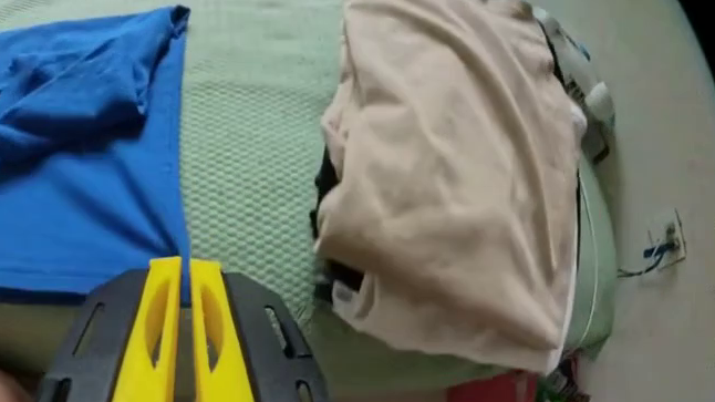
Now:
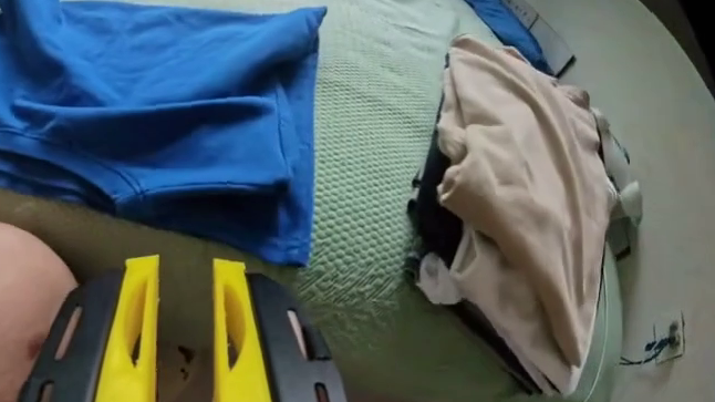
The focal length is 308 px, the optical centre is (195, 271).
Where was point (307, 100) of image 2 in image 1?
[172, 121]
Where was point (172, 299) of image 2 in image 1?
hidden
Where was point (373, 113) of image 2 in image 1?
[258, 107]
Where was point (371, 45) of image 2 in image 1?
[253, 14]
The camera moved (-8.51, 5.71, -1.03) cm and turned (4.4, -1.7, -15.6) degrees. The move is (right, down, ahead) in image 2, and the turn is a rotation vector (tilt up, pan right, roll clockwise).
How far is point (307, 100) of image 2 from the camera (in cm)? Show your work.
In image 1: (172, 121)
Lens distortion: too large to triangulate
Depth by eye ≈ 24.8 cm
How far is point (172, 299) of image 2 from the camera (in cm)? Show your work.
In image 1: hidden, so can't triangulate
Depth by eye ≈ 24.3 cm
